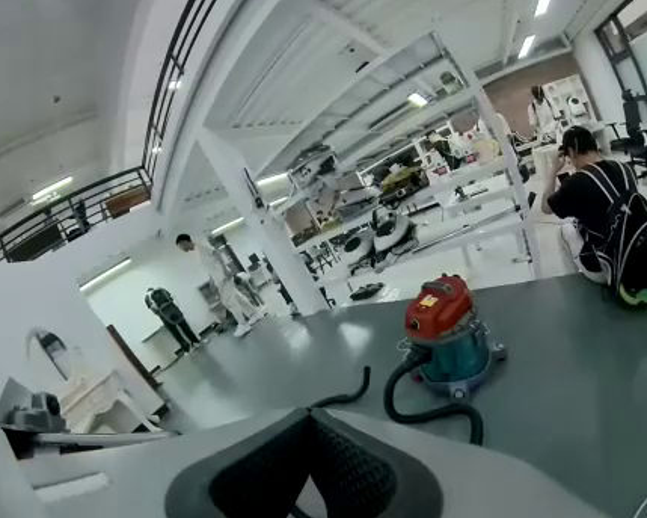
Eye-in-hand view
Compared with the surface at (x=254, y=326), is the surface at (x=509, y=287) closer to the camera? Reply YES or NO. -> YES.
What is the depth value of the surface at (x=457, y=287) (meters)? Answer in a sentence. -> In this image, the depth of the surface at (x=457, y=287) is roughly 0.80 m.
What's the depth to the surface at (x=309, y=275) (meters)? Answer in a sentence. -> From the lens, the surface at (x=309, y=275) is about 2.52 m away.
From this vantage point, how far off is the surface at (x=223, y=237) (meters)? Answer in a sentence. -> Relative to the camera, the surface at (x=223, y=237) sits at a depth of 6.07 m.
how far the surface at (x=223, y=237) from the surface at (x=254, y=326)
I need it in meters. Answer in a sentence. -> The distance from the surface at (x=223, y=237) to the surface at (x=254, y=326) is 3.68 m.
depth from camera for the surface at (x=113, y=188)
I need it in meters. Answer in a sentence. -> In this image, the depth of the surface at (x=113, y=188) is roughly 3.32 m.
